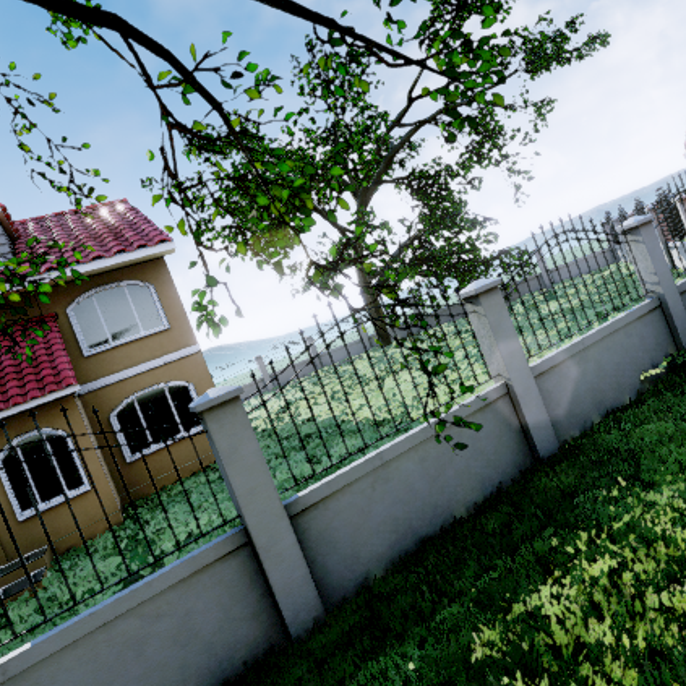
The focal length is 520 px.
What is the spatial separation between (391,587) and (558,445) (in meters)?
3.04

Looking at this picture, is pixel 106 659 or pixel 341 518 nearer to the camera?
pixel 106 659

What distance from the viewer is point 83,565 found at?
33.2ft

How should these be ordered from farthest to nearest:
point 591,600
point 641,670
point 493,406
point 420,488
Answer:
1. point 493,406
2. point 420,488
3. point 591,600
4. point 641,670

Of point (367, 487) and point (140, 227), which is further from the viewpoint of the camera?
point (140, 227)

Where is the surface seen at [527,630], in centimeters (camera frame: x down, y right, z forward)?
(219, 143, 401)

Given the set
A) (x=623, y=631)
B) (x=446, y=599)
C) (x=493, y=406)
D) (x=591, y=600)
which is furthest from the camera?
(x=493, y=406)

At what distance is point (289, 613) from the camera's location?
17.5 feet

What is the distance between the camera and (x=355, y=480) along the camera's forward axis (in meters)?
5.88

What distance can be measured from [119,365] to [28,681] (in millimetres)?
10728

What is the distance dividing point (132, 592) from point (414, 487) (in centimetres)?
301

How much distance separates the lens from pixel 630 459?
19.1ft

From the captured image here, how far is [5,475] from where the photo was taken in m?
11.6

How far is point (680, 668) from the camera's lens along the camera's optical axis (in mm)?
3109

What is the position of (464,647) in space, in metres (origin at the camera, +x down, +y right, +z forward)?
(2.28, 0.93, 3.98)

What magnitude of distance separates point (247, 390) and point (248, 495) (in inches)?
1077

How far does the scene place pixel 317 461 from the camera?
1109 centimetres

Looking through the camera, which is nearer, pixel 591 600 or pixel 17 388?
pixel 591 600

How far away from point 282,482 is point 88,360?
24.2 ft

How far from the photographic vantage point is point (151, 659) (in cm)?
496

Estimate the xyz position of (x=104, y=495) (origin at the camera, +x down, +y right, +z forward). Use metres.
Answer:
(3.34, -5.22, 12.24)

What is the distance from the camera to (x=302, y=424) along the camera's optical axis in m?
15.3

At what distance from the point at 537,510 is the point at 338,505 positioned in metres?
2.15
